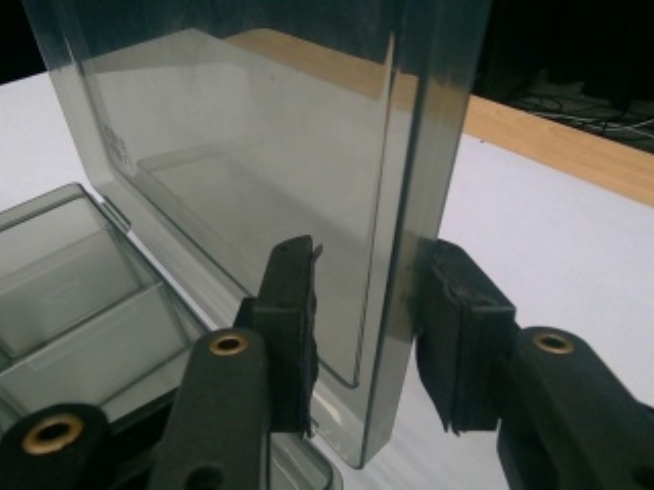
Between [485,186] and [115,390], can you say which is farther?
[485,186]

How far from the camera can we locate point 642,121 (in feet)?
5.492

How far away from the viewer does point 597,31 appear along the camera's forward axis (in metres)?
1.586

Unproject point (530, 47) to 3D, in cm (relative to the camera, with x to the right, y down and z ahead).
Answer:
(74.0, -71.8, 161.2)

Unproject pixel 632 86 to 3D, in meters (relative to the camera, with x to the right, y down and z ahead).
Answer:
(1.133, -0.588, 1.642)

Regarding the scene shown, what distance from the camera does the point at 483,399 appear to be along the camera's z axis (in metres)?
0.077

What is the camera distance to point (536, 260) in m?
0.230

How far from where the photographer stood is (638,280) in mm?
217

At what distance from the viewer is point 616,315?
20.3cm

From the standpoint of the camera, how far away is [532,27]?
1.542 meters

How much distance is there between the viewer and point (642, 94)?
164.0 centimetres

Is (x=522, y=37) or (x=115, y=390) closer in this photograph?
(x=115, y=390)

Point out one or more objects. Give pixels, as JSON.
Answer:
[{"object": "smooth upright lid", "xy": [301, 154]}]

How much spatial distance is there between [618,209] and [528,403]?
0.798 feet

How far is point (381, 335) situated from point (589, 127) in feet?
6.291

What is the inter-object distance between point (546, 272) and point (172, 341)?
181 mm

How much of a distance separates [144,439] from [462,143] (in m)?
0.297

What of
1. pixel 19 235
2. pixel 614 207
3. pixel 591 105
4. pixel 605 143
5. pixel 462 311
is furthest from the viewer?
pixel 591 105
